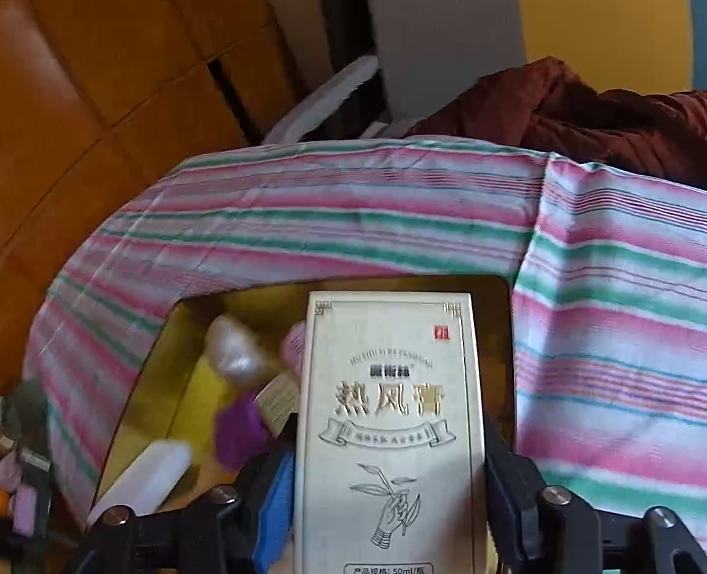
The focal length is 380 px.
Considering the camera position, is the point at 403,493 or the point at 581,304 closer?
the point at 403,493

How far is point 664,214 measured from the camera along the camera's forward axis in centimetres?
24.8

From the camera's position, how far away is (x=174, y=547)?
0.062 m

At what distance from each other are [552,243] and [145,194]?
799 millimetres

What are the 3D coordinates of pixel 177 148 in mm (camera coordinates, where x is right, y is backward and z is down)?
(-510, -955, -404)

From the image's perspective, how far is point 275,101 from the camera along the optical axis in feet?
3.946

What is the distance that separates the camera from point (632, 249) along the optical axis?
0.781ft

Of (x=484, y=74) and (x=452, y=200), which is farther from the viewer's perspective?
(x=484, y=74)

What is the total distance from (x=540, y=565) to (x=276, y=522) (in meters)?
0.060

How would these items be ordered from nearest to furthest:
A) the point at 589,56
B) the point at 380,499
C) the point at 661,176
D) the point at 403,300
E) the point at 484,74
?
the point at 380,499
the point at 403,300
the point at 661,176
the point at 589,56
the point at 484,74

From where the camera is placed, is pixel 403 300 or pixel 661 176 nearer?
pixel 403 300

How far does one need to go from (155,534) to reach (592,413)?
21.9 centimetres

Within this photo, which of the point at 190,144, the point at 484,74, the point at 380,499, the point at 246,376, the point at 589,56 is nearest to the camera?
the point at 380,499

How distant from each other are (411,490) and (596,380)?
0.169 m

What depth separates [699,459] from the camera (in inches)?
5.19

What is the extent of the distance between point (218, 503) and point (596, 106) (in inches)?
21.50

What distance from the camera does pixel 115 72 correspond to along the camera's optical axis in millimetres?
727

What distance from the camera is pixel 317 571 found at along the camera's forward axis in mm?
76

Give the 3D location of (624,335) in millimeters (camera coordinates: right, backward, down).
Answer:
(177, -201, 28)

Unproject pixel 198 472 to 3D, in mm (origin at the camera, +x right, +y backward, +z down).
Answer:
(-124, -250, 139)

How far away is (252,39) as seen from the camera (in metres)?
1.063

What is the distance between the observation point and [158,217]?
60.6 centimetres

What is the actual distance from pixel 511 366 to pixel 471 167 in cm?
26.1
